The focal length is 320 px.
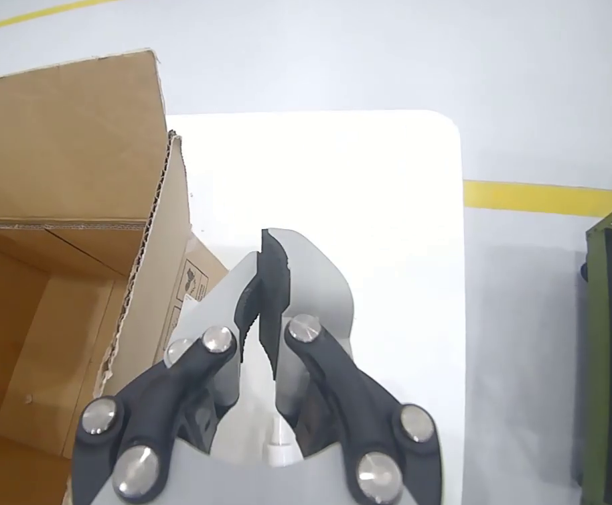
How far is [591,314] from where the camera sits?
31.32 inches

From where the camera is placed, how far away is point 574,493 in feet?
2.464

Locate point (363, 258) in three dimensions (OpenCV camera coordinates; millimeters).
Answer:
(65, 7, 389)

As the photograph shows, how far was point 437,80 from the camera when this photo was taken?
130.5 cm

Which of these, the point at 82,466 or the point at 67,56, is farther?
the point at 67,56

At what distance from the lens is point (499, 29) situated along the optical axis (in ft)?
4.550

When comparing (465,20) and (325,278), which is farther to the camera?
(465,20)

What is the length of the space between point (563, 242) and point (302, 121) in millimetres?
929

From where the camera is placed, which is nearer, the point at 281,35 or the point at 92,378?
the point at 92,378

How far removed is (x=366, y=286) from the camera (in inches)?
14.76

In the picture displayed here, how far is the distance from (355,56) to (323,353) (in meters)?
1.609

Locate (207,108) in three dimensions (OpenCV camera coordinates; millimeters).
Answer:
(-447, -643, 1391)

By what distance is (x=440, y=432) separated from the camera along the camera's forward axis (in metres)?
0.312

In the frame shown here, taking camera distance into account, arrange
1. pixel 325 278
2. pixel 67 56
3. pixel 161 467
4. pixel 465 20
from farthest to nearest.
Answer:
pixel 67 56
pixel 465 20
pixel 325 278
pixel 161 467

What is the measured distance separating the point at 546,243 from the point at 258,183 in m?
0.948

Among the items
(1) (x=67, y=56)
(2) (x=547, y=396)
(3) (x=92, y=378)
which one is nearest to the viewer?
(3) (x=92, y=378)

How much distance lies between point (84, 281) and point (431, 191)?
477mm

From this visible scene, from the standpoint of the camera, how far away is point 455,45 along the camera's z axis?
4.505 ft

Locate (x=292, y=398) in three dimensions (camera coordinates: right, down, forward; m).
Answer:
(-0.004, 0.042, 0.091)

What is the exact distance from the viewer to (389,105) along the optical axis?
1280 millimetres

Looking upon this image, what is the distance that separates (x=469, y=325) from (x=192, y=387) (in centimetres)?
98.8

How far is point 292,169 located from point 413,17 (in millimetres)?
1486

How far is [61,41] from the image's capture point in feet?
5.869
